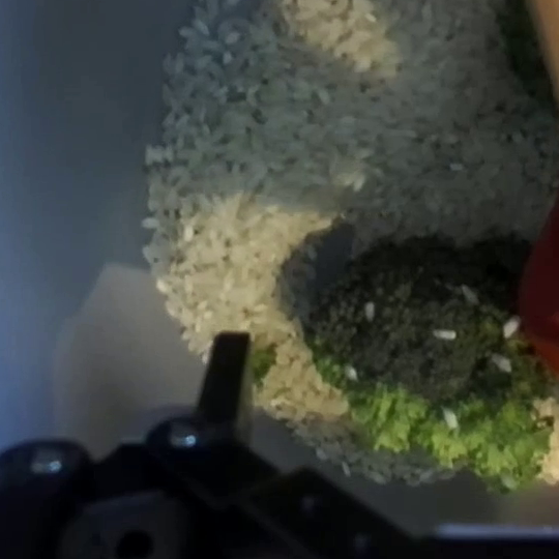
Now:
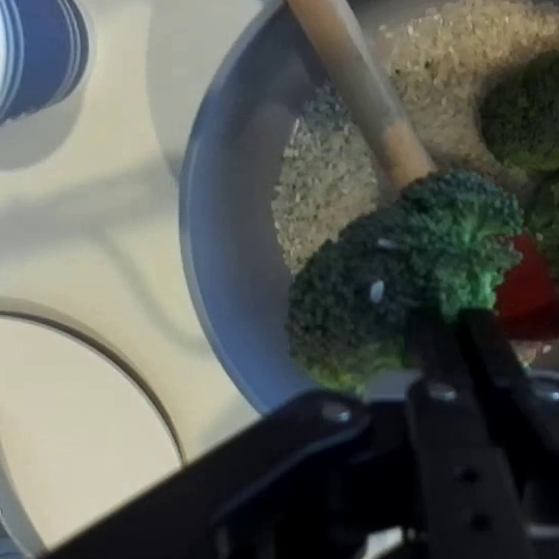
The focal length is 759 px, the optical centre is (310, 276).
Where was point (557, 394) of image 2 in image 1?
on the gripper
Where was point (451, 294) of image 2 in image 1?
moved
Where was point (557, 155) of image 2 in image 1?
out of view
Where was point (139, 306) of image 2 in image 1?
out of view
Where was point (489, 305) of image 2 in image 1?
on the gripper
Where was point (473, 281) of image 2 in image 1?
moved
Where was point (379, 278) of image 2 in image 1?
moved
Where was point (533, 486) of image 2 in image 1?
on the gripper
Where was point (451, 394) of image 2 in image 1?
on the gripper
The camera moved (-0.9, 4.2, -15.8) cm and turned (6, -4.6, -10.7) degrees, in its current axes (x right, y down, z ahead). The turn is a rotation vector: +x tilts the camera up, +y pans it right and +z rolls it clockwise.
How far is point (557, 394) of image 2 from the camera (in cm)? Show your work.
Match in image 1: it moves with the camera, so can't triangulate
Depth by eye ≈ 12.7 cm
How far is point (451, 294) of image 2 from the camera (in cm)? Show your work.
Match in image 1: it moved, so can't triangulate
Depth by eye ≈ 16.1 cm
